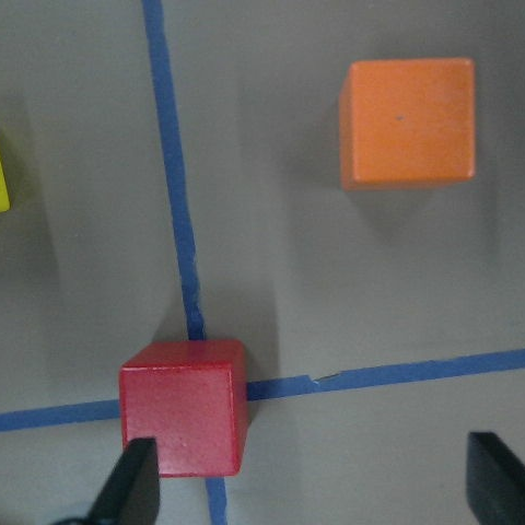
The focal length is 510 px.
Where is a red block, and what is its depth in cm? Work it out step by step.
Pixel: (183, 388)
Opposite edges: (181, 341), (186, 476)
Size in pixels = √((186 − 181)² + (476 − 341)²) = 135 px
Physical size ≈ 6.2 cm
Distance = focal length × physical size ÷ size in pixels = 510 × 6.2 ÷ 135 = 23.4 cm
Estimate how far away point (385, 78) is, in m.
0.20
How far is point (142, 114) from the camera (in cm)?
25.4
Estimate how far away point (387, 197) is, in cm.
25.4
